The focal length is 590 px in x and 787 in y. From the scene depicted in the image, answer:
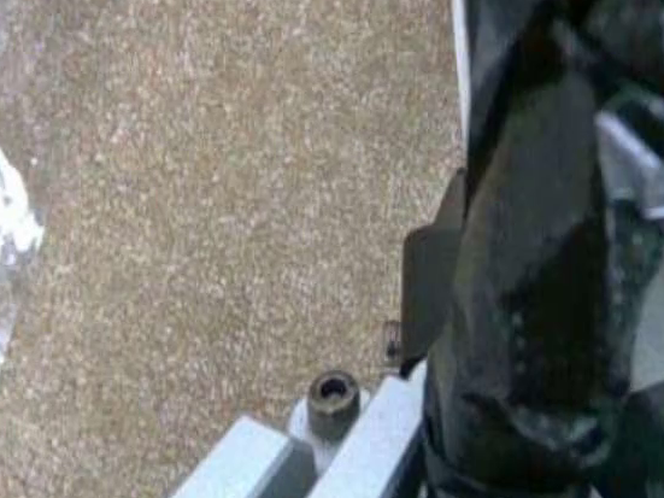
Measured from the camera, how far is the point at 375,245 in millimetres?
302

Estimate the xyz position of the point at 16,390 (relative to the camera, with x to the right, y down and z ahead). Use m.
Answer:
(-0.138, 0.046, 0.284)

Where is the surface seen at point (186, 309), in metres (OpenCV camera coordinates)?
(-0.068, 0.021, 0.292)

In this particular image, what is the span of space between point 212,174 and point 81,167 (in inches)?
2.22

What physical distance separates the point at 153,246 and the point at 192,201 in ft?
0.076

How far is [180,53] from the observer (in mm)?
286

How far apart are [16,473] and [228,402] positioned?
0.091m

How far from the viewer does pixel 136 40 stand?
284mm

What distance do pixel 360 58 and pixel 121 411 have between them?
170mm

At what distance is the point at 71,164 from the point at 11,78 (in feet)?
0.120

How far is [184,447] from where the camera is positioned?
0.965 feet

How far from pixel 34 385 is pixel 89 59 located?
11.2cm

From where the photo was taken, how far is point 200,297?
11.51 inches

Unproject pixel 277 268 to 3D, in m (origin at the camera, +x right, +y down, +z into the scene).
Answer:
(-0.026, 0.007, 0.296)

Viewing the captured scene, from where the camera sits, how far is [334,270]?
30.0cm

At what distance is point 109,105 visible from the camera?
0.930 feet

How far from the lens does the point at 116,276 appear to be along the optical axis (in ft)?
0.942

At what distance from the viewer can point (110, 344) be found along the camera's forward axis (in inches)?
11.34
